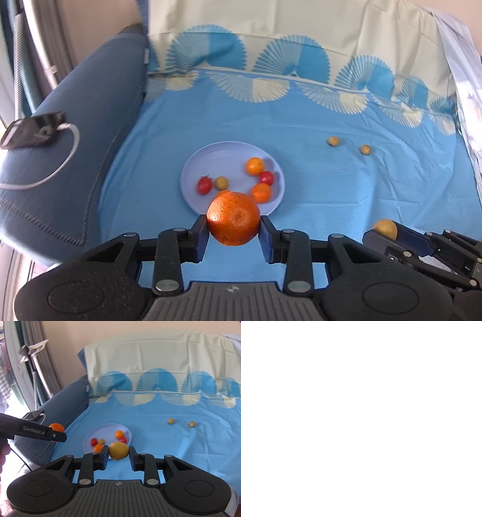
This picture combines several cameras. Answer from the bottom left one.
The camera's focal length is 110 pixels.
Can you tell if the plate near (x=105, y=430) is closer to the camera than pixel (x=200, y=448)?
No.
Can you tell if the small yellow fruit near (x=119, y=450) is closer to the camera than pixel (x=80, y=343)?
Yes.
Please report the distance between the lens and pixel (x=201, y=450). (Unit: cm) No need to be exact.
32 cm.
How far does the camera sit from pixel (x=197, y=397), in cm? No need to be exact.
56 cm.
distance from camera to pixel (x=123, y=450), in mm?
124 mm.
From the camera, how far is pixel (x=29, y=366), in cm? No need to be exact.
71 cm.
